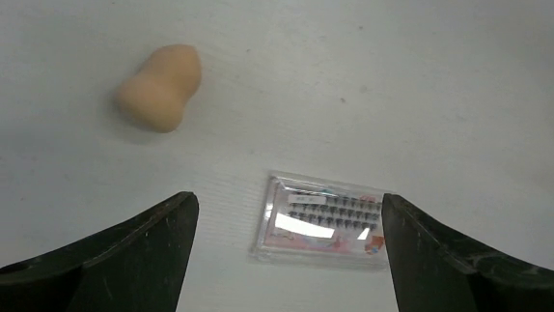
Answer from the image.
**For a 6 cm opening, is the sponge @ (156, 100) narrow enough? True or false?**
true

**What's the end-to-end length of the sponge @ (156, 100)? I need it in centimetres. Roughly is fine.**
around 5 cm

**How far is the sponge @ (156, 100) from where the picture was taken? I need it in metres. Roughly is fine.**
around 0.21 m

